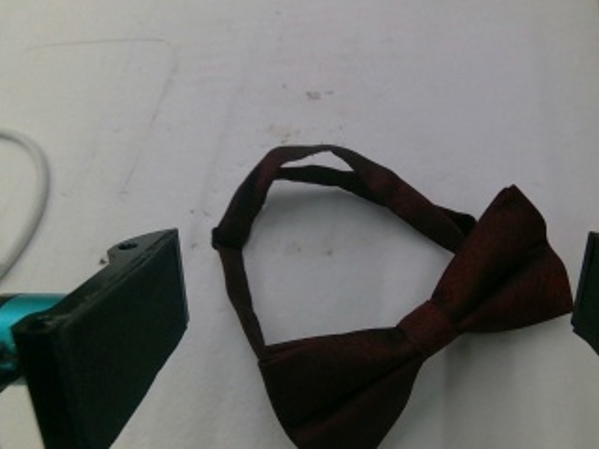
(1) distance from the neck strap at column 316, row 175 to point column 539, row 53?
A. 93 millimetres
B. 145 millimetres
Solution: B
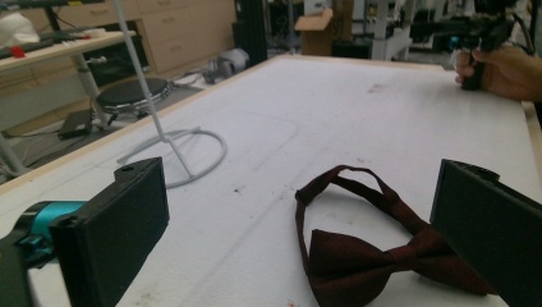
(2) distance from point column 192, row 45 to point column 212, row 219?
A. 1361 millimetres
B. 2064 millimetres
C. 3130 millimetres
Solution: C
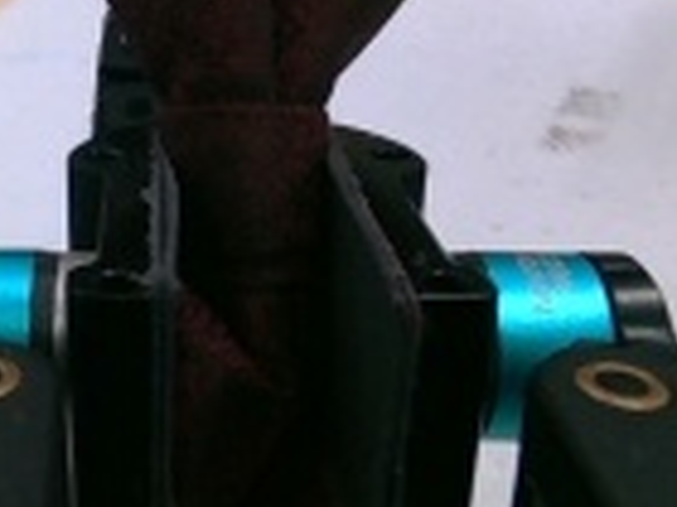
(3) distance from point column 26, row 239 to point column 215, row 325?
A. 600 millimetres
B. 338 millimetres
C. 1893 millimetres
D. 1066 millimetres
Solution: B
